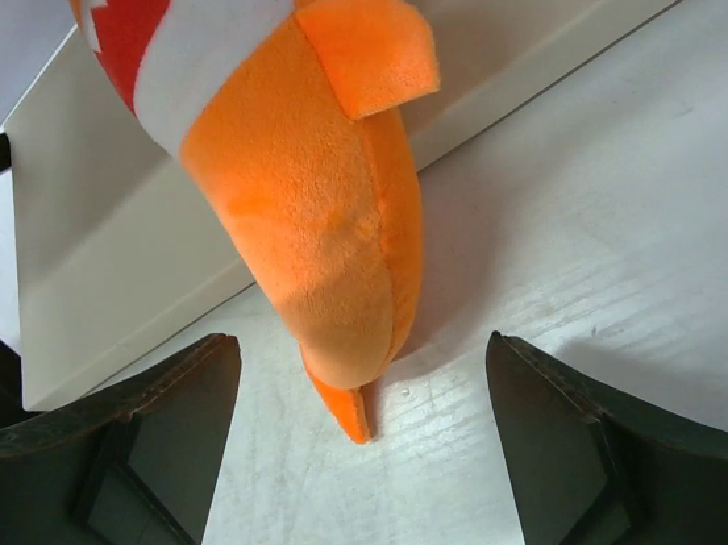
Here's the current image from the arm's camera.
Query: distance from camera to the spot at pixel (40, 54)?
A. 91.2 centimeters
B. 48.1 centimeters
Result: B
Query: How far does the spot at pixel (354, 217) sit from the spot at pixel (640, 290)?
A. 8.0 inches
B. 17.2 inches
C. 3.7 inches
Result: C
